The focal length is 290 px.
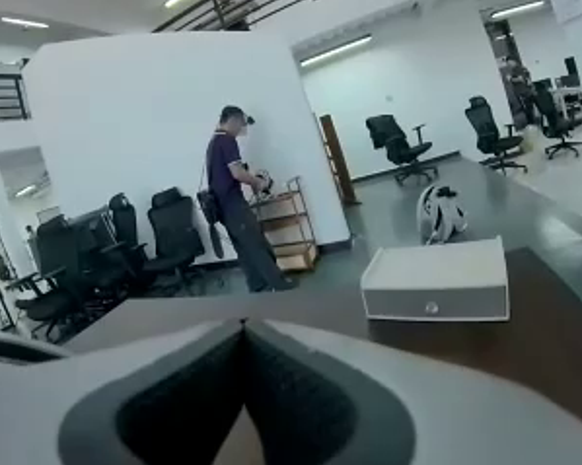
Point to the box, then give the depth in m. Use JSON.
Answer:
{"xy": [435, 279], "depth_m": 0.492}

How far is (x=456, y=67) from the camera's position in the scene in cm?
406.8

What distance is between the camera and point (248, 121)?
2543 mm

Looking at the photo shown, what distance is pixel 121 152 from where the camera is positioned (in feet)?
9.631

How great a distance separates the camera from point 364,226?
10.505 ft

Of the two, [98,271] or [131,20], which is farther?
[131,20]

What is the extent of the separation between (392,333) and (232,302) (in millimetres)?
436

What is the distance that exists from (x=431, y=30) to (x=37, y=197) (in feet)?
33.121

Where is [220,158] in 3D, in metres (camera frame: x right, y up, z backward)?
(-0.531, 0.560, -2.131)

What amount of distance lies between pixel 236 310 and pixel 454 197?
2107 millimetres

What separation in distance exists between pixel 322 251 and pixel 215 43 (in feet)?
7.423

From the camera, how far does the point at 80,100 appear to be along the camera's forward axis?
9.244 ft

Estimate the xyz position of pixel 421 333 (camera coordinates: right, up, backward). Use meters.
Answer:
(0.222, -0.175, -0.489)

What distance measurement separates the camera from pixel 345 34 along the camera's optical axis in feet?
13.658

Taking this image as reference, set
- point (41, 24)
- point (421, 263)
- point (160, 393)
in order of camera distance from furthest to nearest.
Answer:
point (41, 24)
point (421, 263)
point (160, 393)

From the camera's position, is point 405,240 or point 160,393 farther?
point 405,240

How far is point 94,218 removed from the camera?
2691mm

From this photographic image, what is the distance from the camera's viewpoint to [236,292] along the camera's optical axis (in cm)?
261.8
